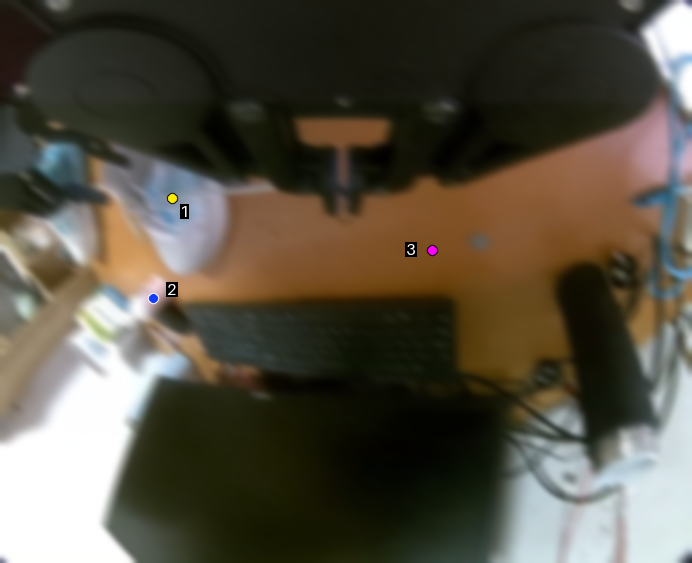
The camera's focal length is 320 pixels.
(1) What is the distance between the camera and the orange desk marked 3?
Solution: 328mm
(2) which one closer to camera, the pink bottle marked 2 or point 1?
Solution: Point 1
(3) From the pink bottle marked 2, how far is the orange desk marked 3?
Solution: 444mm
